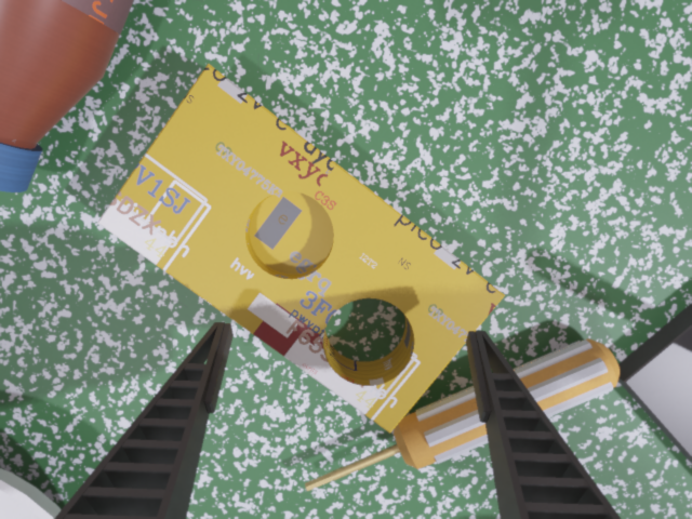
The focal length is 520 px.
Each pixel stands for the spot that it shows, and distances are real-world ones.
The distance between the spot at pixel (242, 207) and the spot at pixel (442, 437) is 9.8 cm.
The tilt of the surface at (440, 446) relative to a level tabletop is 9 degrees.
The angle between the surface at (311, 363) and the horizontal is 0 degrees.
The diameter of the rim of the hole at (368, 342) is 2.9 cm.
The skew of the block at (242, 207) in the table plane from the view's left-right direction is 38 degrees.
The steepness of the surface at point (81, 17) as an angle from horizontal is 62 degrees.
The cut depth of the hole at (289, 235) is 0.8 cm.
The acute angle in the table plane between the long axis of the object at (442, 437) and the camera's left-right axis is 24 degrees.
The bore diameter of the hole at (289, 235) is 2.7 cm.
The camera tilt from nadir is 9 degrees.
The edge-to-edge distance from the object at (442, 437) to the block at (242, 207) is 0.4 cm.
